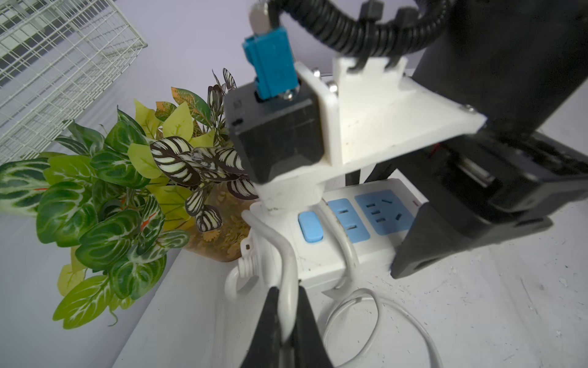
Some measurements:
Input: How much distance separates the camera from the point at [68, 347]?
Output: about 14.0 inches
Input: For the log: distance between the point at [327, 315] and the pot at [222, 249]?
Output: about 8.0 inches
Input: The point at [270, 306] is less than 2 inches from camera, true?
Output: no
